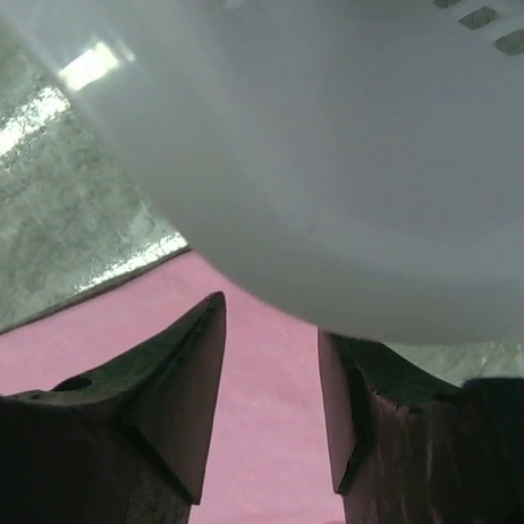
Lining my fingers up with the pink cloth located at (268, 472) takes a sideways move of 4 millimetres to the left.
